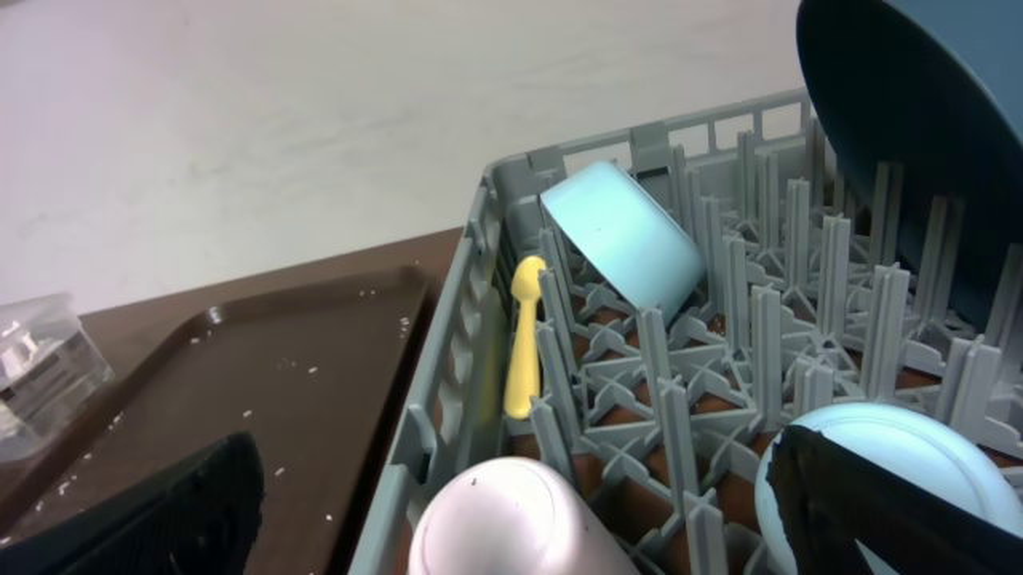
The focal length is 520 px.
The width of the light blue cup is 5 cm.
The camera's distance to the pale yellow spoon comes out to 34 cm.
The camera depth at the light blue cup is 30 cm.
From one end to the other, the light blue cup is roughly 10 cm.
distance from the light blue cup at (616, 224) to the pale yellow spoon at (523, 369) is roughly 11 cm
